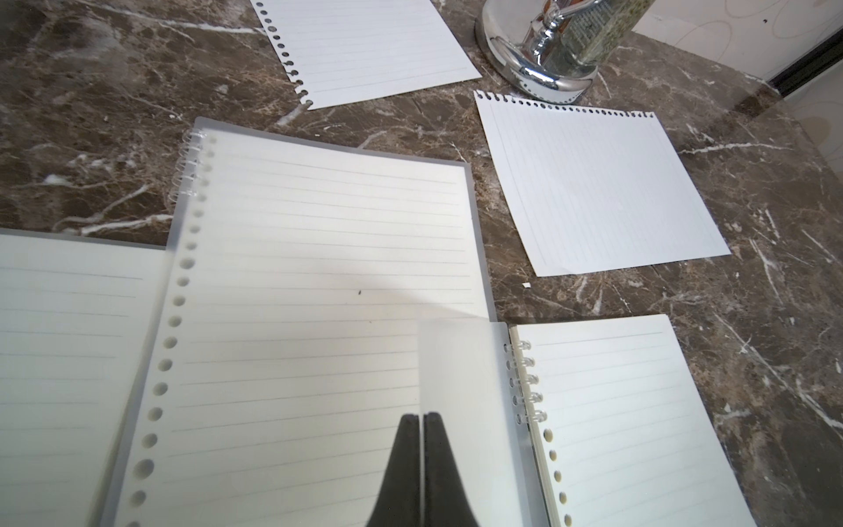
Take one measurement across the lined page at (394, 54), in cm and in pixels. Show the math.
Real size ≈ 17.6 cm
Opposite edges: (277, 54), (465, 54)
Size in the image = 465 - 277 = 188 px
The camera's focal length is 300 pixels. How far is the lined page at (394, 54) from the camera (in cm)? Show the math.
Distance from the camera = focal length × real size / size in the image = 300 × 17.6 / 188 = 28.1 cm
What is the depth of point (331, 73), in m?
0.241
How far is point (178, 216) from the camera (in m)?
0.164
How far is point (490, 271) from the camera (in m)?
0.213
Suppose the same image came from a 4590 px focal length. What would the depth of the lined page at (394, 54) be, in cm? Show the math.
Distance from the camera = focal length × real size / size in the image = 4590 × 17.6 / 188 = 429.7 cm
